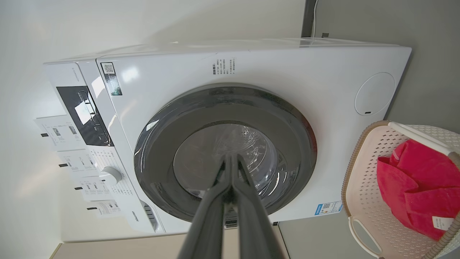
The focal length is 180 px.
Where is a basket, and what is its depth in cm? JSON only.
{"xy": [401, 243], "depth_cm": 37.9}
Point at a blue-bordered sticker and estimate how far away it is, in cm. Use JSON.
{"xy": [332, 207], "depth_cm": 66.3}
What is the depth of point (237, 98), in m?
0.358
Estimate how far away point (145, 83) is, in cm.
37.2
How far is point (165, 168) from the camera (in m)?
0.471
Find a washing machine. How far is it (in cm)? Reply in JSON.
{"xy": [275, 100], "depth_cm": 36.5}
